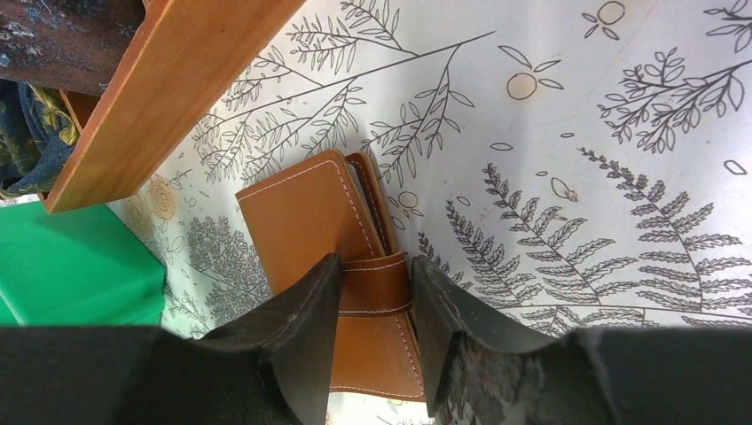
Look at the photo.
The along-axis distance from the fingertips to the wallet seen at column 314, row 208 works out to 2.1 centimeters.
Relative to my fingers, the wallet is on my left.
